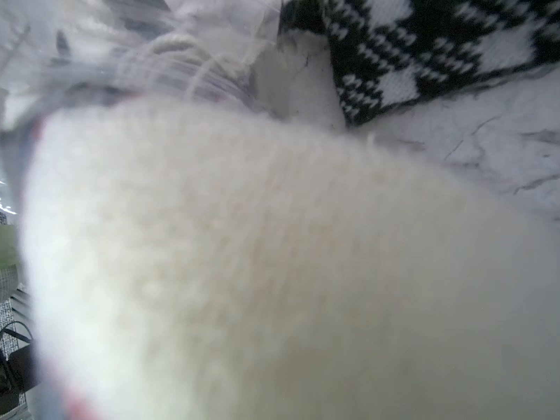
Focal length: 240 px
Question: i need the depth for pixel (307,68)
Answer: It's about 16.3cm away.

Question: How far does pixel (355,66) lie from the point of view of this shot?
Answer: It's 14.2cm away.

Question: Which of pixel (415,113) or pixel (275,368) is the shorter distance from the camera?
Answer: Pretty sure it's pixel (275,368).

